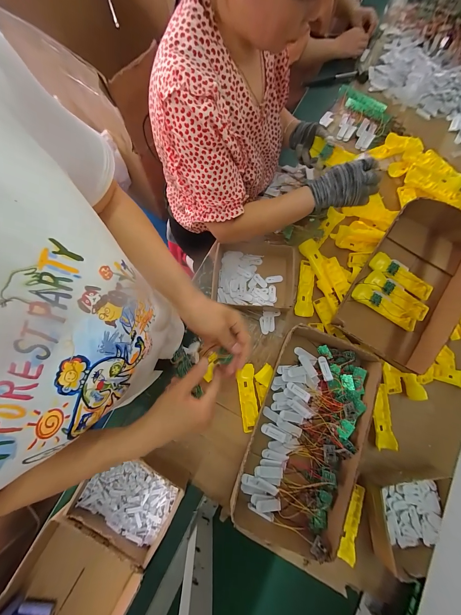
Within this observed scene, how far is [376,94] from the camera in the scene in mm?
821

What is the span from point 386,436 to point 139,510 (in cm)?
62.1

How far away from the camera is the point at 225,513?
1.801ft

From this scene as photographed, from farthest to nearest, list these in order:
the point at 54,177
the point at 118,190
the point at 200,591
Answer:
the point at 200,591 > the point at 118,190 > the point at 54,177

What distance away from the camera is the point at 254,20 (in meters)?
0.354

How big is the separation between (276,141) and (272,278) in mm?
349

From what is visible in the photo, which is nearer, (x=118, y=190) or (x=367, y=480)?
(x=118, y=190)

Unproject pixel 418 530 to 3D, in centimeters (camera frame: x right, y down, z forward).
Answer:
(44.2, 52.5, 54.6)

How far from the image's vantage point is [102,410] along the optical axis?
0.259 metres

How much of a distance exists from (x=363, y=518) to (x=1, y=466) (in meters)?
0.740

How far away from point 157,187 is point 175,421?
1025 millimetres

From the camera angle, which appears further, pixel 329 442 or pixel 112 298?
pixel 329 442

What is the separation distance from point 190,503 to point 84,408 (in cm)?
66.9

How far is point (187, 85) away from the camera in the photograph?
0.357m

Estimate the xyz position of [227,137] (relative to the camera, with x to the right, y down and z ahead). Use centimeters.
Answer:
(-0.6, -30.5, 41.4)

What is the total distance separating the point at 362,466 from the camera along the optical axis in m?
0.597

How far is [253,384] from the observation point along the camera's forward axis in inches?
23.75

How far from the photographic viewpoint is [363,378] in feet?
1.775

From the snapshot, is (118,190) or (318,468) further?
(318,468)

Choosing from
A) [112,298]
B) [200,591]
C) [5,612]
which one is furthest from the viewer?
[5,612]

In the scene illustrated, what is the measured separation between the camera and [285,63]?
53.7 centimetres

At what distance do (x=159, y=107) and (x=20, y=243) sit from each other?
0.386 m

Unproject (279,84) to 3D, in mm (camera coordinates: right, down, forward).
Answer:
(121, -549, 570)
